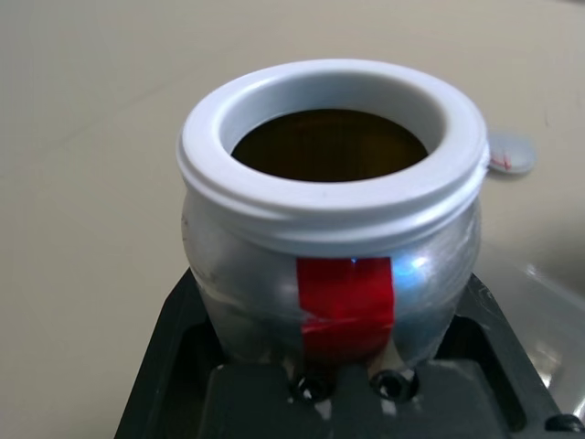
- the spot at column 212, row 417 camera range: 5.7 cm
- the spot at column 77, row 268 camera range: 25.7 cm
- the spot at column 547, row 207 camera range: 30.8 cm
